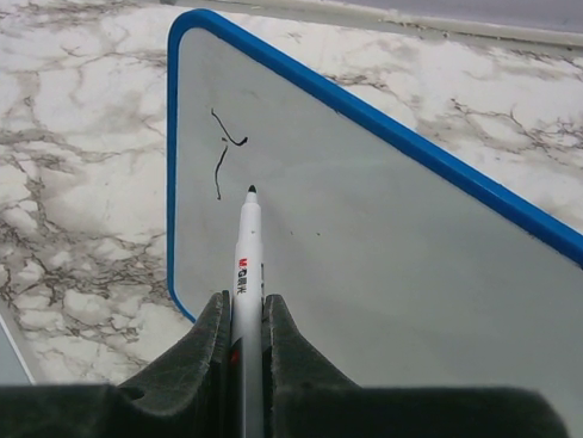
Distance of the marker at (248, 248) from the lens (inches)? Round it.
6in.
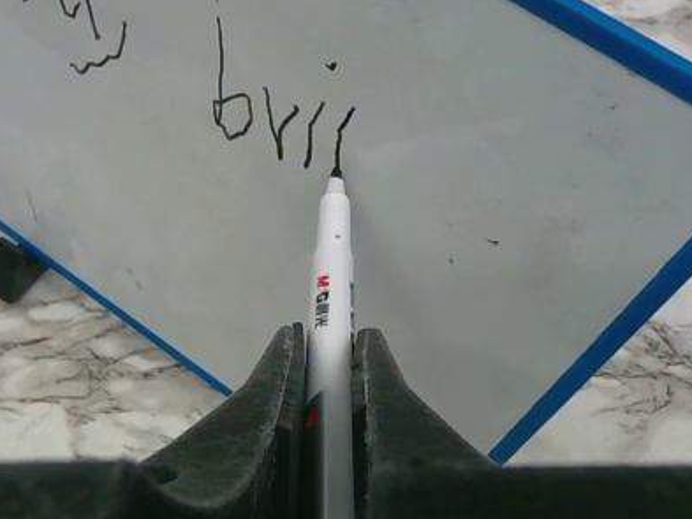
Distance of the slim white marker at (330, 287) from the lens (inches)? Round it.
6in.
